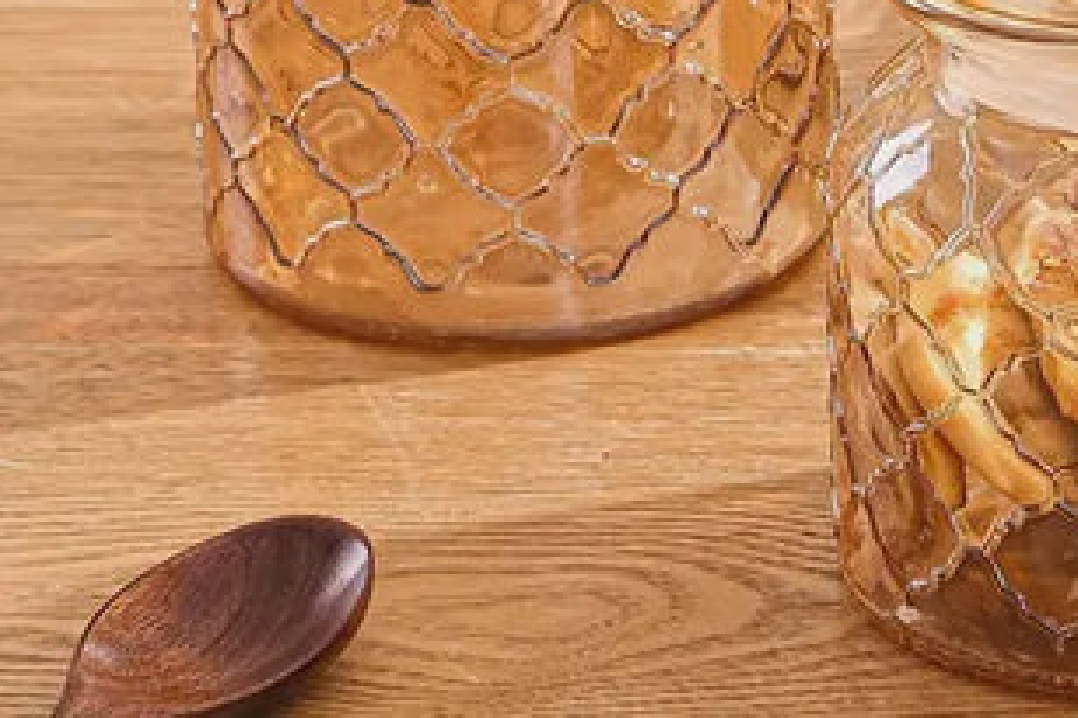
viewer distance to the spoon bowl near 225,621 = 0.880 m
